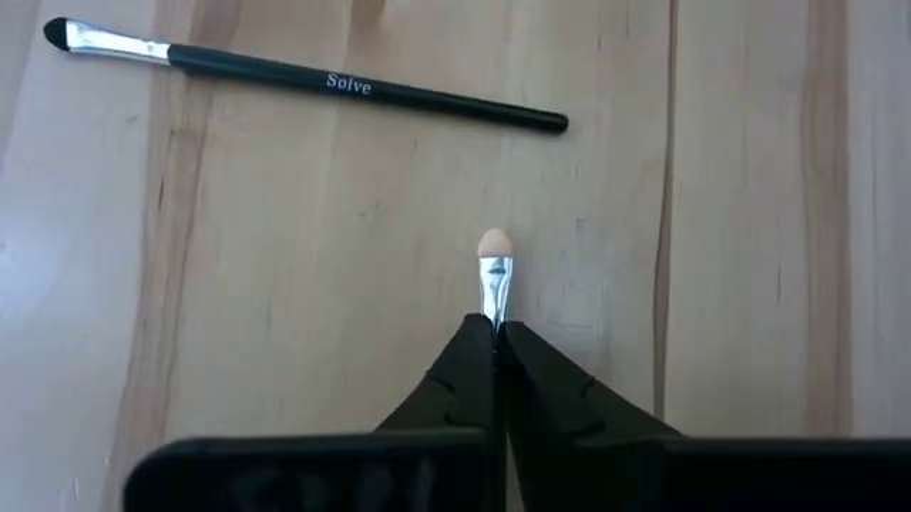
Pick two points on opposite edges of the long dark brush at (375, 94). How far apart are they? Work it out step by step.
True size ≈ 13.8 cm
Edges: (42, 30), (564, 131)
Size in the image = sqrt((564 - 42)^2 + (131 - 30)^2) = 532 px
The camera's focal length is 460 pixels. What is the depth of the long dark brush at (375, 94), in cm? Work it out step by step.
Distance from the camera = focal length * true size / size in the image = 460 * 13.8 / 532 = 11.9 cm
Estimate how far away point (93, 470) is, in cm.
11.0
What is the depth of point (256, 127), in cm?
11.8
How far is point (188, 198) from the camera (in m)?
0.12
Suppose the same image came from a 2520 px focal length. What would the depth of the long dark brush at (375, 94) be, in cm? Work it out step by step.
Distance from the camera = focal length * true size / size in the image = 2520 * 13.8 / 532 = 65.4 cm
